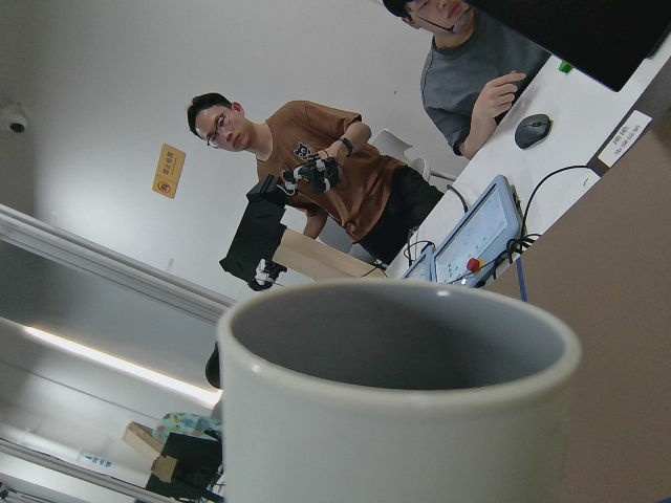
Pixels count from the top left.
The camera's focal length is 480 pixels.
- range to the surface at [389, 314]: 0.152 metres
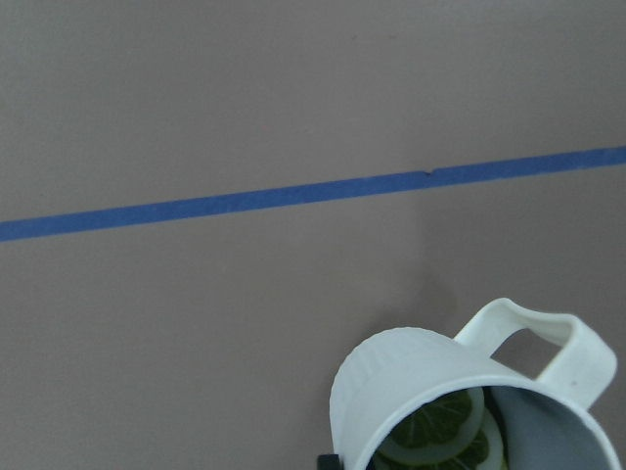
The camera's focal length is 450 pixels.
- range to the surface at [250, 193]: 0.244 metres
